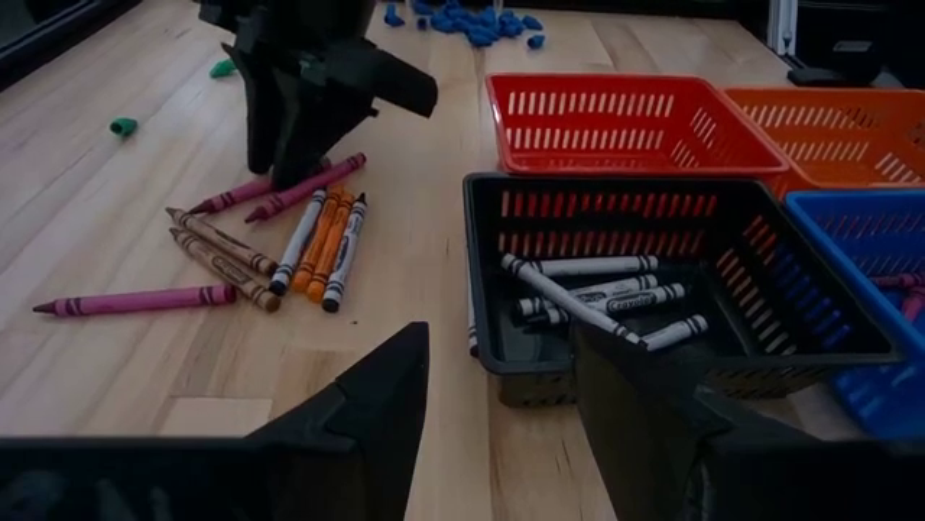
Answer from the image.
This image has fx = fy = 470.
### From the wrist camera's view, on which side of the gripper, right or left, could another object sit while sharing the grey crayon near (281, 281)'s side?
left

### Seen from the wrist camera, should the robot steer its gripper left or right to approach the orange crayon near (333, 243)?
left

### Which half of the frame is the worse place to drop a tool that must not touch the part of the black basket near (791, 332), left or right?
right

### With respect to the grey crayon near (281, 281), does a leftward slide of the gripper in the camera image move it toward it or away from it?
toward it

